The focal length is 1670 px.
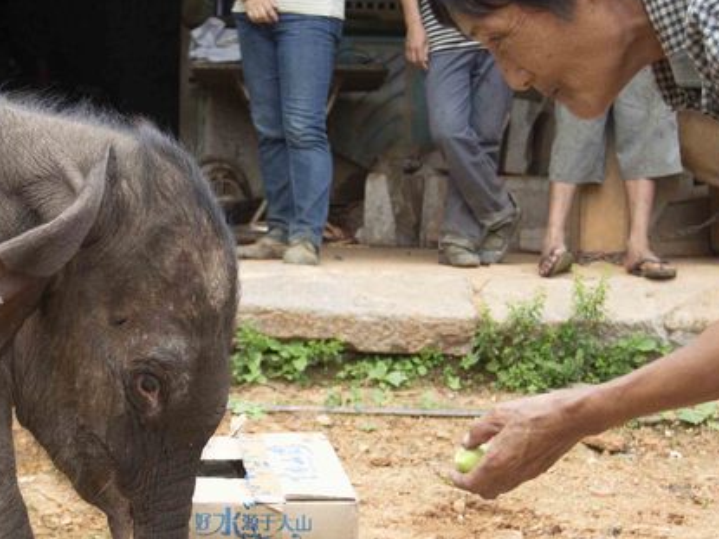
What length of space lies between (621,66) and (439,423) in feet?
14.0

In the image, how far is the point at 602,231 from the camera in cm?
944

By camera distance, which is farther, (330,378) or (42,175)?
(330,378)

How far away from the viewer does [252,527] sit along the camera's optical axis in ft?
14.1

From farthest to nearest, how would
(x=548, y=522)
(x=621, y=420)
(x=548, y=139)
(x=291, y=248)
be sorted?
(x=548, y=139), (x=291, y=248), (x=548, y=522), (x=621, y=420)

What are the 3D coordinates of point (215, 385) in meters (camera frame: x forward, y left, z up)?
(3.28, 0.28, -0.23)

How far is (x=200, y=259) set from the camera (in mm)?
3223

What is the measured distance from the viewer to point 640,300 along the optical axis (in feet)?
26.7

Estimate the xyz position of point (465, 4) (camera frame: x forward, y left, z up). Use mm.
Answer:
(2860, -175, 443)

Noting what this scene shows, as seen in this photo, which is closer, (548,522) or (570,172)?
(548,522)

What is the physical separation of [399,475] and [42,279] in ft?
11.5

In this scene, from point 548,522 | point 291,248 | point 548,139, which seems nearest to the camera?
point 548,522

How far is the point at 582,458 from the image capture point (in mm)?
6803

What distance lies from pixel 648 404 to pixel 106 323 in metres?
1.07

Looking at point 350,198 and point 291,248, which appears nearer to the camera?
point 291,248

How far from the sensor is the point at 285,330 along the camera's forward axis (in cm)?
768

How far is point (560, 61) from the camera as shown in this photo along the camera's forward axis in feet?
9.53

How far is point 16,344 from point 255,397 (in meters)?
4.18

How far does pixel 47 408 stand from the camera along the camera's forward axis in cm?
323

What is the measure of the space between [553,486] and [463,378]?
136 cm

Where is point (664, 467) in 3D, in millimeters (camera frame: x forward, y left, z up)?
(6806, -1223, -799)

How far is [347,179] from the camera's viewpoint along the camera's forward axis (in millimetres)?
11686

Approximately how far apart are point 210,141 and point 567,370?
4.49 meters
